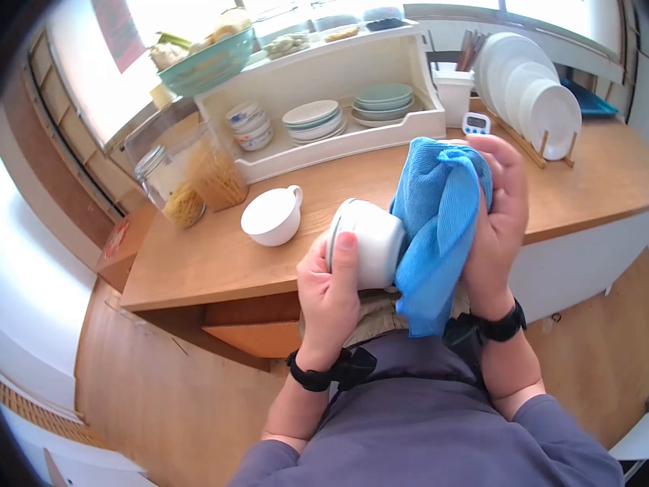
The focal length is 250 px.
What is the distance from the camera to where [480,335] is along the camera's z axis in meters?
0.211

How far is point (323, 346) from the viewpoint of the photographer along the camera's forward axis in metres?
0.236

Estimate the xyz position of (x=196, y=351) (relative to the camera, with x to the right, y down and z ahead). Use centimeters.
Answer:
(-86.2, 69.1, 137.3)

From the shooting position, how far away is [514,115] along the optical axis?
36.8 cm

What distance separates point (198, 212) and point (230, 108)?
34.3cm

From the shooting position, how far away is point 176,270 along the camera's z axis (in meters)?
0.489

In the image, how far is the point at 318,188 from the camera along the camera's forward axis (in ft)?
1.647

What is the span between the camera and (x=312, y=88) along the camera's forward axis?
624mm

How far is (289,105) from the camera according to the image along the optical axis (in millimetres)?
662

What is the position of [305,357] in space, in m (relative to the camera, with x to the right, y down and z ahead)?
(-0.023, 0.124, 0.252)

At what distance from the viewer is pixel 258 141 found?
25.93 inches

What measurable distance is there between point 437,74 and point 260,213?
1.639ft

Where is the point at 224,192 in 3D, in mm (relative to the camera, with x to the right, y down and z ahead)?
(-232, -118, 532)

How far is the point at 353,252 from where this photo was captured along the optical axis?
0.720ft
